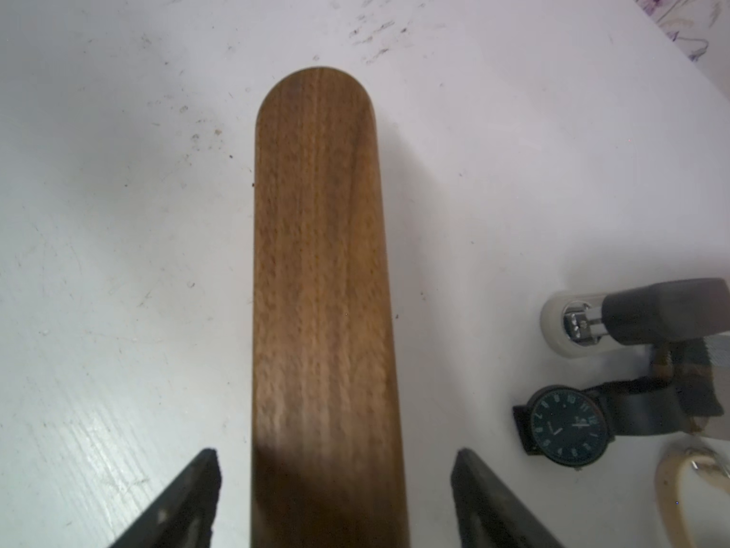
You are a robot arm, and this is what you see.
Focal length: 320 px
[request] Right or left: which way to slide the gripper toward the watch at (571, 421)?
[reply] right
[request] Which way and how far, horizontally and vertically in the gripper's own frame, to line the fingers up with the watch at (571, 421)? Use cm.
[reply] 13.5 centimetres to the right, 5.8 centimetres down
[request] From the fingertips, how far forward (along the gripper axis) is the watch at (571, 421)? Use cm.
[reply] roughly 6.9 centimetres
